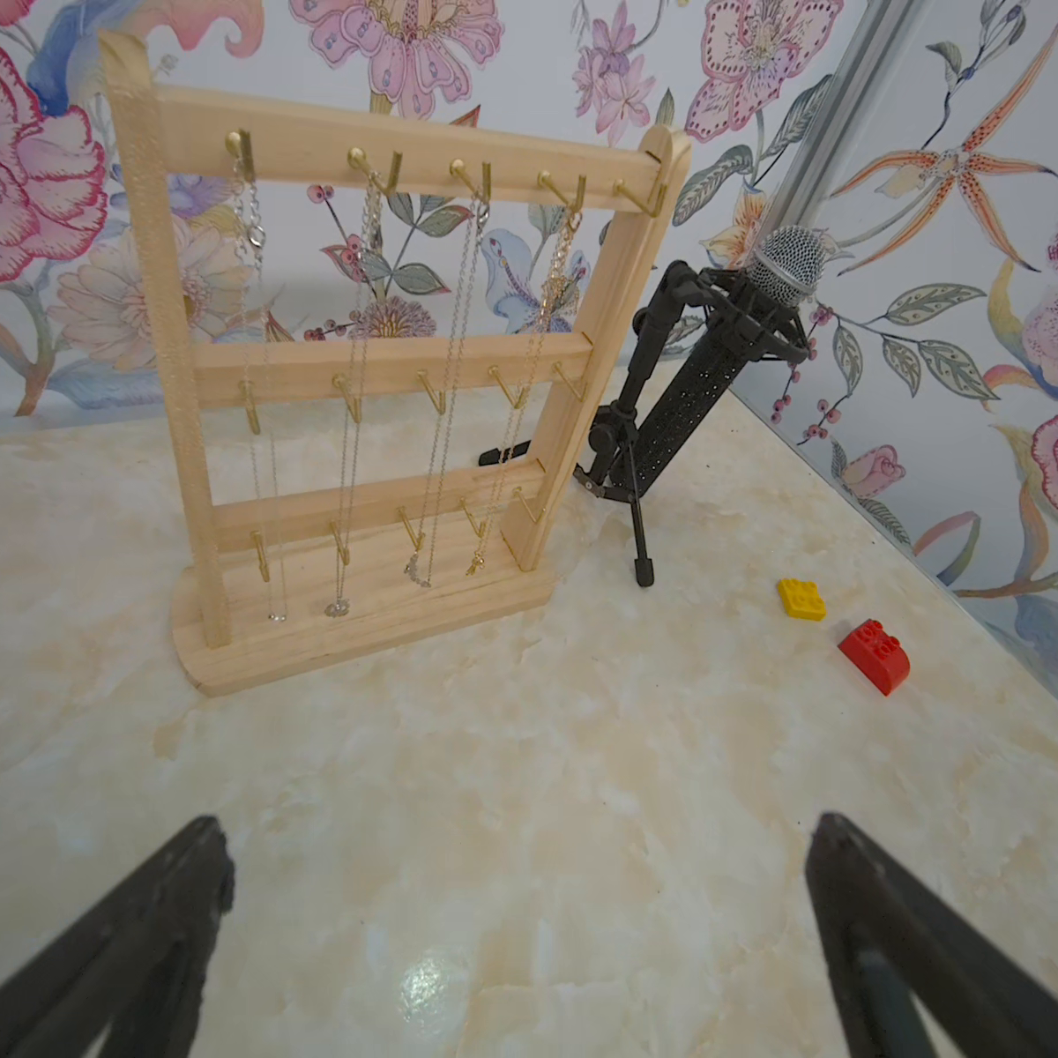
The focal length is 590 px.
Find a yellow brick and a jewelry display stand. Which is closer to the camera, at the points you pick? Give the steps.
Yellow brick: at (803, 604), depth ≈ 49.1 cm
Jewelry display stand: at (180, 130), depth ≈ 18.1 cm
Depths: 18.1 < 49.1
Answer: jewelry display stand
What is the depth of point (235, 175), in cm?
19.4
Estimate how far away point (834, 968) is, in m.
0.089
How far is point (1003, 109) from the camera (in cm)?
53.4
